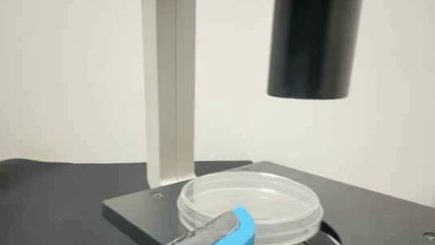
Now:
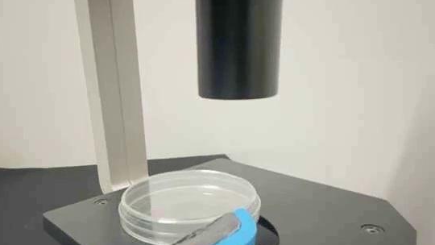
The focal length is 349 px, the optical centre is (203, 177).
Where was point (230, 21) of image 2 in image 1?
[309, 22]
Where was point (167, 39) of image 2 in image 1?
[205, 44]
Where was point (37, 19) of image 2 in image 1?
[81, 20]
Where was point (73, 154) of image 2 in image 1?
[104, 152]
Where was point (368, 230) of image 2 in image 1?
[430, 238]
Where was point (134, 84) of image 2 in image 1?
[189, 83]
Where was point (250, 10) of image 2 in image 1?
[330, 12]
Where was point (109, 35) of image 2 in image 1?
[170, 35]
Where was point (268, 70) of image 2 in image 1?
[341, 72]
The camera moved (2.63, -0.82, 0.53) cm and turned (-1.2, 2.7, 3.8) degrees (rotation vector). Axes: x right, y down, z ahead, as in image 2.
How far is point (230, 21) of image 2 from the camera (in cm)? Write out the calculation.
In image 1: (309, 22)
Lens distortion: small
With the camera's turn undone = (309, 22) rotated by (1.2, -2.7, -3.8) degrees = (282, 9)
Disparity in x = 282 - 230 = 52 px
Pixels from centre = 282 - 203 = 79 px
Depth = (focal length · move right - pixels from centre · move ahead) / disparity = (349 · 2.63 - 79 · 0.53) / 52 = (917.87 - 41.87) / 52 = 876 / 52 = 16.8 cm
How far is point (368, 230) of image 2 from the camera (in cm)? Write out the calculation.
In image 1: (430, 238)
Lens distortion: small
With the camera's turn undone = (430, 238) rotated by (1.2, -2.7, -3.8) degrees = (410, 215)
Disparity in x = 410 - 368 = 42 px
Pixels from centre = 410 - 203 = 207 px
Depth = (focal length · move right - pixels from centre · move ahead) / disparity = (349 · 2.63 - 207 · 0.53) / 42 = (917.87 - 109.71) / 42 = 808.16 / 42 = 19.2 cm
